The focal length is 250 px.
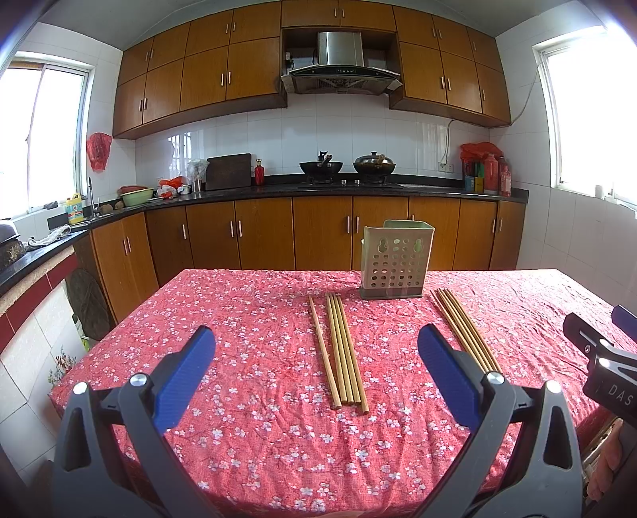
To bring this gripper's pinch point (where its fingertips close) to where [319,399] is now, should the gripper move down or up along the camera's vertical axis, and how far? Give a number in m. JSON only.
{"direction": "down", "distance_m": 0.121}

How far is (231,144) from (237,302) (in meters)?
1.88

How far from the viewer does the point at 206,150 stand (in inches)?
74.00

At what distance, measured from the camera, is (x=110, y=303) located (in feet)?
3.58

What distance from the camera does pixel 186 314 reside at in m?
0.40

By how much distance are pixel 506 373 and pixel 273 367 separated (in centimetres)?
32.2

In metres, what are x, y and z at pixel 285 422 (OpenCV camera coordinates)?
(-0.033, 0.167, 0.210)

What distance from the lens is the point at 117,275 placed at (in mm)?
1175

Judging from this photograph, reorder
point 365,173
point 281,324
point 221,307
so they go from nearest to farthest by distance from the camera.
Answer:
point 281,324, point 221,307, point 365,173

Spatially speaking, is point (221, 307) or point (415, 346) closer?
point (415, 346)

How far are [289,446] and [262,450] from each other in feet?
0.09

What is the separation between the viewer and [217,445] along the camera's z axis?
17.3 cm

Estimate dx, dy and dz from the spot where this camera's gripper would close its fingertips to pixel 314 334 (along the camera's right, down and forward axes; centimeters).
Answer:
(-0.5, 7.8, 22.9)

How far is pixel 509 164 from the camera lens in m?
1.60

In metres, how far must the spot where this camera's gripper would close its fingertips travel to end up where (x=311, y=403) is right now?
0.16

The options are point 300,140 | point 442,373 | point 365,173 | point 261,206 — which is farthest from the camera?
point 300,140

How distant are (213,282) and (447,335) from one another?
0.49 m

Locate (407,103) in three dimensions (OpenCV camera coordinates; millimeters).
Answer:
(712, -1239, 1555)

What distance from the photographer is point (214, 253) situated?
1.60m

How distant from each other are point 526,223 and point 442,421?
2133 mm

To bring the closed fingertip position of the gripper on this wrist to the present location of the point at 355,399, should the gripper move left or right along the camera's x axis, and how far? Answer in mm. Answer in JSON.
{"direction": "right", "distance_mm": 42}

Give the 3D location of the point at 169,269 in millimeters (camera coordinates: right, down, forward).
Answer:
(-1136, 73, 1640)

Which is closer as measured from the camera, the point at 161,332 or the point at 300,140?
the point at 161,332

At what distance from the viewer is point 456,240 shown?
1577 mm

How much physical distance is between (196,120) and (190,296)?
6.660 feet

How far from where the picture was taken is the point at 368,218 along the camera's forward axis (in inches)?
60.27
